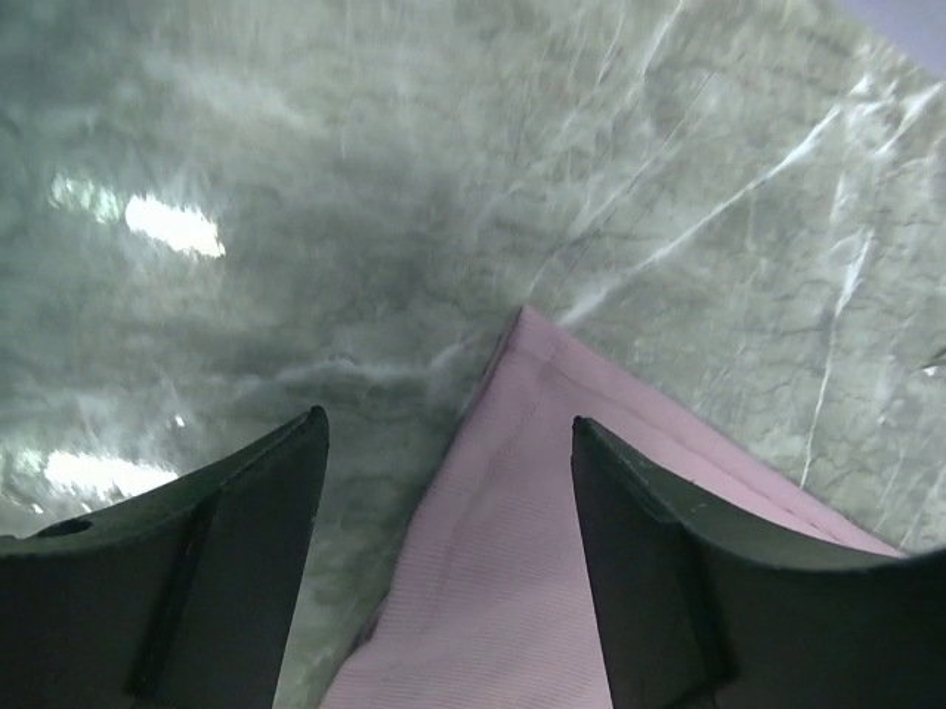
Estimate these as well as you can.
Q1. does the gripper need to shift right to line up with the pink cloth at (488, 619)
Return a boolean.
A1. true

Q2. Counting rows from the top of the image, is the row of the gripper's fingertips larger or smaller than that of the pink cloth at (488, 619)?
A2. smaller

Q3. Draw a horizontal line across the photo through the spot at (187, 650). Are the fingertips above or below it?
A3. above

